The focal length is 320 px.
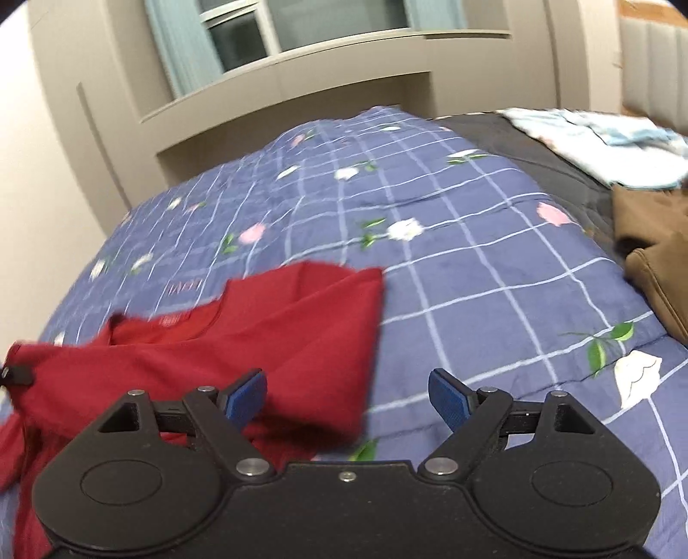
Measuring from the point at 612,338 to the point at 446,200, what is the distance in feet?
0.869

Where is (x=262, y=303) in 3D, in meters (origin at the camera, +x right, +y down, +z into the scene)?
(-0.082, 0.007, 0.298)

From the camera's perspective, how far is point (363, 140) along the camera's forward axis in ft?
2.202

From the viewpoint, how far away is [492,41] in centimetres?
105.1

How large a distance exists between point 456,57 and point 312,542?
165.4cm

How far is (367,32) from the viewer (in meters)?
1.543

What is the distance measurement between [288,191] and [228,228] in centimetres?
12.7

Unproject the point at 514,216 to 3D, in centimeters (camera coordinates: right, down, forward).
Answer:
(18.2, -8.8, 31.1)

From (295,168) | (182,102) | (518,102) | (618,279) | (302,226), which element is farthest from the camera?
(518,102)

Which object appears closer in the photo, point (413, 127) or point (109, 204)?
point (413, 127)

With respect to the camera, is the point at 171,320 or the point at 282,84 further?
the point at 282,84

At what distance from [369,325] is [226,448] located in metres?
0.177

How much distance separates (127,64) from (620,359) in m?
1.923

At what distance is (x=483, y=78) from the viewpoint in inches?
46.59

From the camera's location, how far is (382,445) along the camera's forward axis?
18.0 centimetres

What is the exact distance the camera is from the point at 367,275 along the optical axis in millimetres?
268

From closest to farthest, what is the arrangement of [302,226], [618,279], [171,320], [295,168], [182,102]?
[618,279], [171,320], [302,226], [295,168], [182,102]

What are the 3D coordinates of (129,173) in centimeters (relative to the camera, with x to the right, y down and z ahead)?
(-112.4, -63.1, 127.4)

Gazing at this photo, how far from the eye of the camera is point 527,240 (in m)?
0.278

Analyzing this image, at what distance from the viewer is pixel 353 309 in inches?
9.49

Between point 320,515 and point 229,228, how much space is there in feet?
1.758

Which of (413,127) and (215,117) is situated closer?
(413,127)

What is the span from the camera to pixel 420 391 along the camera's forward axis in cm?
20.1
